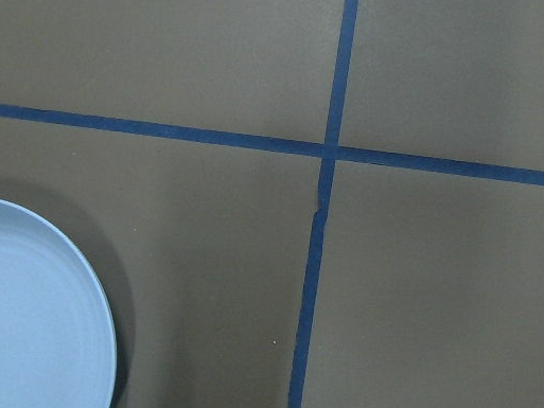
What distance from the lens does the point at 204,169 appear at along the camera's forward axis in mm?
370

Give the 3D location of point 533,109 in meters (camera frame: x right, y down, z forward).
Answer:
(0.187, -0.067, 0.340)

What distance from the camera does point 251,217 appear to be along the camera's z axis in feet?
1.193

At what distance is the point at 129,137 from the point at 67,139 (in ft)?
0.165

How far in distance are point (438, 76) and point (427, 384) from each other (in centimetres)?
21.9

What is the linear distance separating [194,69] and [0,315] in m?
0.238

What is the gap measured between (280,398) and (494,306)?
0.165 m

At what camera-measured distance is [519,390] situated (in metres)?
0.335

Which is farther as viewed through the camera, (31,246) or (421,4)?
(31,246)

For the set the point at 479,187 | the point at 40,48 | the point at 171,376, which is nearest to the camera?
the point at 479,187

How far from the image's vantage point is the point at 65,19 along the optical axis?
38.9 cm

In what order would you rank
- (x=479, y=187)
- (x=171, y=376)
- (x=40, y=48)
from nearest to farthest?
(x=479, y=187) < (x=171, y=376) < (x=40, y=48)

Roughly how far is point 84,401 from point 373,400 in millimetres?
208

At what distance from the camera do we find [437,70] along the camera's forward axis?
0.350m

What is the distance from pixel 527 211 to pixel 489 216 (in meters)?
0.026

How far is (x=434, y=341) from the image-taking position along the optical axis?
34.3 centimetres

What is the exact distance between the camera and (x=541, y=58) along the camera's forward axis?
341 millimetres

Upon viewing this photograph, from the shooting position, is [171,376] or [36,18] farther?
[36,18]

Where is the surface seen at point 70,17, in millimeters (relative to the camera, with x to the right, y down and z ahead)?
(-158, -147, 388)

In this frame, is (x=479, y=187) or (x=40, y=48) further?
(x=40, y=48)

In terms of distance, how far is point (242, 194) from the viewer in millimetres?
365

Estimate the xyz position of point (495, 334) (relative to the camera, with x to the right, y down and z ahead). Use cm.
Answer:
(15.6, 9.1, 33.8)

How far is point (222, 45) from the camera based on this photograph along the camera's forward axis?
1.219 ft
